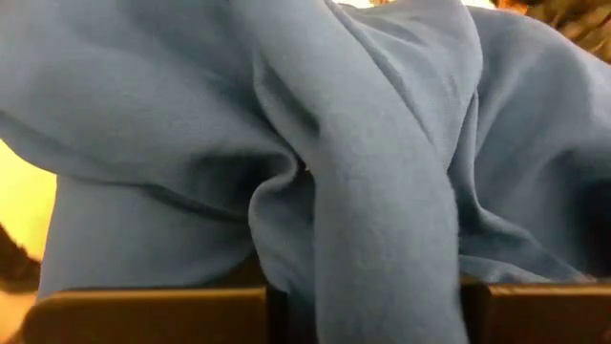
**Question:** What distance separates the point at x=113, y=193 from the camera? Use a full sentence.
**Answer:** The camera sees the point at x=113, y=193 at a depth of 8.3 centimeters.

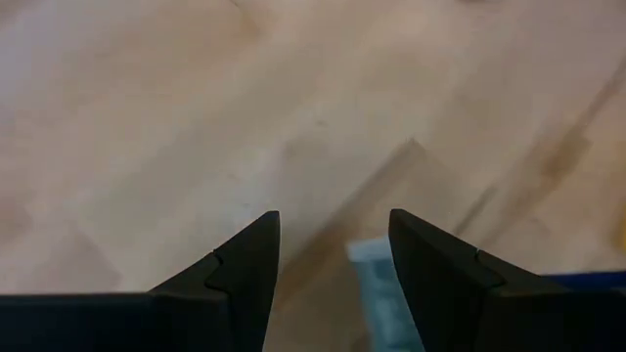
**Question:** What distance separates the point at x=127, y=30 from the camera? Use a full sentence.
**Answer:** The camera sees the point at x=127, y=30 at a depth of 15.6 centimeters.

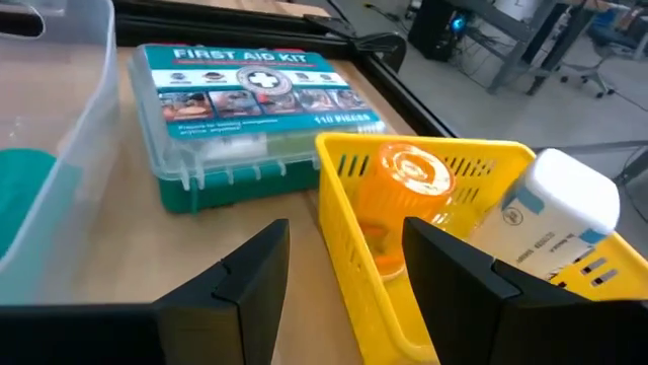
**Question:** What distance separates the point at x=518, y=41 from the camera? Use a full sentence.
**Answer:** The camera sees the point at x=518, y=41 at a depth of 258.2 centimeters.

